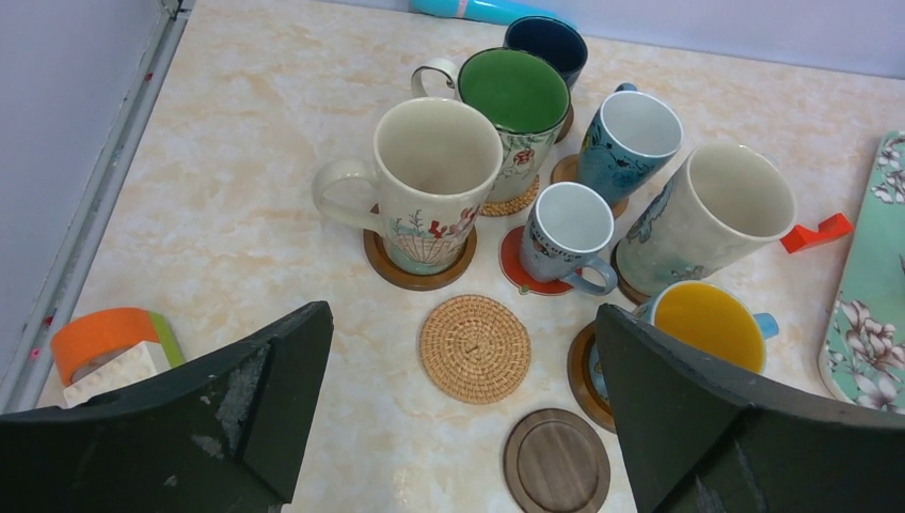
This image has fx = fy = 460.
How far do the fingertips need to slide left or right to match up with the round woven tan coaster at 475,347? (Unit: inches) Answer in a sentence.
The side offset from the fingertips to the round woven tan coaster at 475,347 works out to 0.5 inches to the right.
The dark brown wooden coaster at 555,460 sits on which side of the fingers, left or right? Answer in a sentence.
To line up with the dark brown wooden coaster at 555,460, the gripper must shift right.
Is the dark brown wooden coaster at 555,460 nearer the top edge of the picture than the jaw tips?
No.
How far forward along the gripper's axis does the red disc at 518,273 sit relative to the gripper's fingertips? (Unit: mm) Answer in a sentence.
To be level with the red disc at 518,273, the gripper must still advance 199 millimeters.
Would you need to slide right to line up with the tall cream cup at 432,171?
no
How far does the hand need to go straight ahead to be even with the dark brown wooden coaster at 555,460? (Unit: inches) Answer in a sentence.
The remaining forward travel before the fingers are even with the dark brown wooden coaster at 555,460 is 1.4 inches.
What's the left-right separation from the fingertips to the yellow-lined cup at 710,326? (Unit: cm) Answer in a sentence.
Relative to the jaws, the side-to-side position of the yellow-lined cup at 710,326 is 19.3 centimeters to the right.
